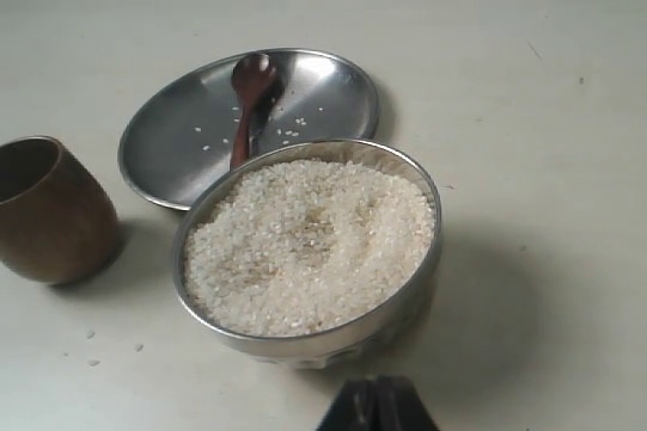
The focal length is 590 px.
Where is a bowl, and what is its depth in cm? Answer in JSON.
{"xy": [347, 340], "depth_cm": 25.8}
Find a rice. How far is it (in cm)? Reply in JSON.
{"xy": [309, 244], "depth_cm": 31.4}
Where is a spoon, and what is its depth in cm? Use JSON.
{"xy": [254, 74], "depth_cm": 49.6}
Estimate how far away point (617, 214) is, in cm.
35.1
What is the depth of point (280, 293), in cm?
28.3
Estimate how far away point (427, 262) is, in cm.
26.7
